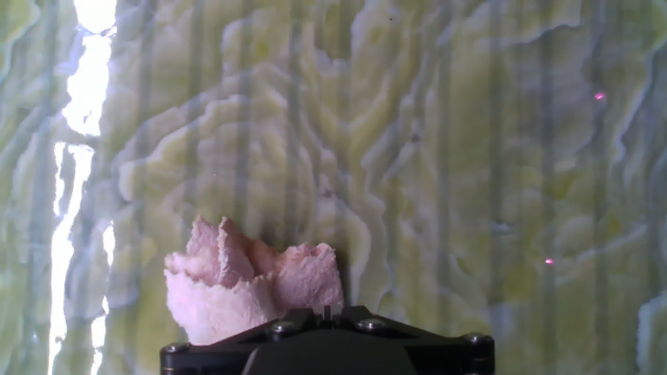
the point at (x=412, y=105) observed depth - 13.7 inches
viewer distance to the point at (x=369, y=22) - 13.8 inches
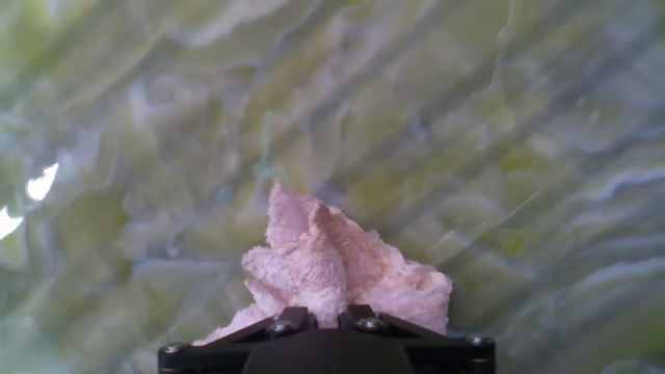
the point at (x=267, y=32) observed depth - 10.2 inches
viewer distance to the point at (x=316, y=179) - 10.8 inches
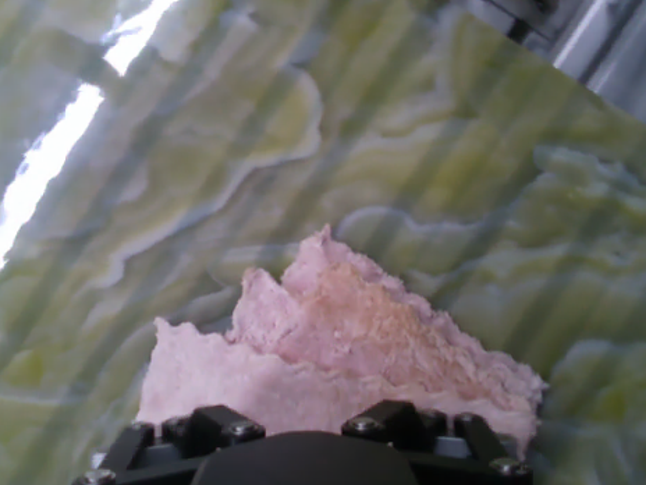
the point at (x=258, y=227) observed depth - 11.6 inches
viewer distance to the point at (x=518, y=194) - 11.6 inches
